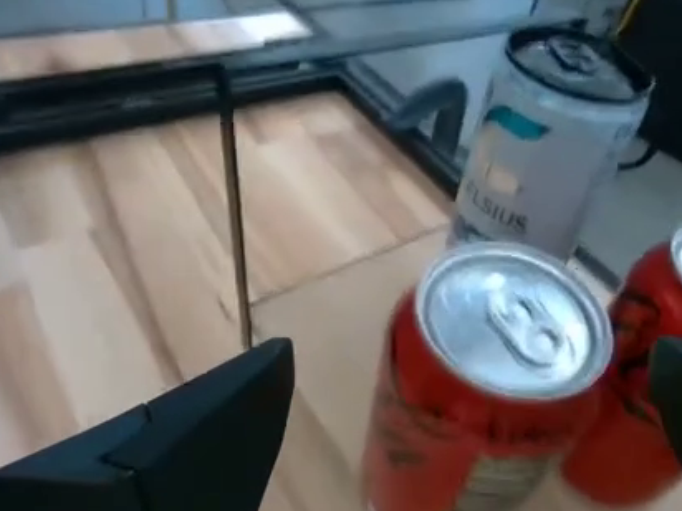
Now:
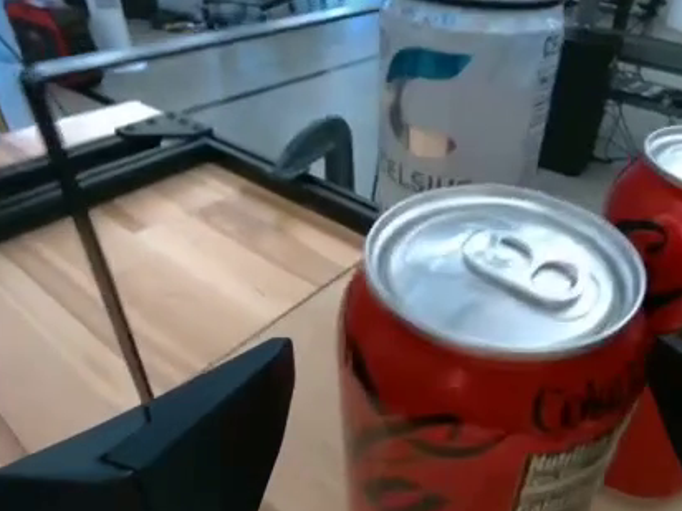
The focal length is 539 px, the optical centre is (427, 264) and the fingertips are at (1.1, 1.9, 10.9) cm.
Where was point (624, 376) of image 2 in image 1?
[565, 424]
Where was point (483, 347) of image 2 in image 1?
[470, 377]
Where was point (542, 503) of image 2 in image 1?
[486, 484]
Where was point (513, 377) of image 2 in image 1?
[482, 402]
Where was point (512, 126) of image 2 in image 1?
[572, 188]
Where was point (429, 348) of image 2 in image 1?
[435, 363]
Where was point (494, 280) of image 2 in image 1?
[500, 330]
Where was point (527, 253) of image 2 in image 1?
[533, 317]
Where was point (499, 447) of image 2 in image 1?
[462, 440]
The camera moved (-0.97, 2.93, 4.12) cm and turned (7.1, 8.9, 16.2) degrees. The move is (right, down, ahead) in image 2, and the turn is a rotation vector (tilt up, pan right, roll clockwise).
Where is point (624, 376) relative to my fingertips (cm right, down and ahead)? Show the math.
Match in image 1: (565, 424)
Lens distortion: small
Corrected for the turn = (565, 424) rotated by (-7.1, -8.9, -16.2) degrees = (532, 458)
Parallax in x = 532 - 624 = -92 px
Pixels from centre = 532 - 427 = 105 px
Depth = (focal length * move right - pixels from centre * move ahead) / parallax = (539 * (-0.97) - 105 * 4.12) / (-92) = (-522.83 - 432.6) / (-92) = -955.43 / (-92) = 10.4 cm
Right of the camera = (x - centre x) * depth / focal length = (624 - 427) * 10.4 / 539 = 3.8 cm
Down from the camera = (y - centre y) * depth / focal length = (376 - 264) * 10.4 / 539 = 2.2 cm
From the fingertips = (right, down, depth) - fingertips = (3.8, 2.2, 10.4) - (1.1, 1.9, 10.9) = (2.7, 0.3, -0.5) cm
Would the fingertips close on that exact spot? maybe
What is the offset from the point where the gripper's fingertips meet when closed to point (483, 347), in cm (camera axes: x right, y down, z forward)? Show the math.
Match in image 1: (470, 377)
Lens distortion: small
Corrected for the turn = (470, 377) rotated by (-7.1, -8.9, -16.2) degrees = (427, 442)
Parallax in y = 442 - 347 = 95 px
Pixels from centre = 442 - 264 = 178 px
Depth = (focal length * move down - pixels from centre * move ahead) / parallax = (539 * 2.93 - 178 * 4.12) / 95 = (1579.27 - 733.36) / 95 = 845.91 / 95 = 8.9 cm
Right of the camera = (x - centre x) * depth / focal length = (483 - 427) * 8.9 / 539 = 0.9 cm
Down from the camera = (y - centre y) * depth / focal length = (347 - 264) * 8.9 / 539 = 1.4 cm
From the fingertips = (right, down, depth) - fingertips = (0.9, 1.4, 8.9) - (1.1, 1.9, 10.9) = (-0.2, -0.5, -2.0) cm
Would the fingertips close on that exact spot? maybe
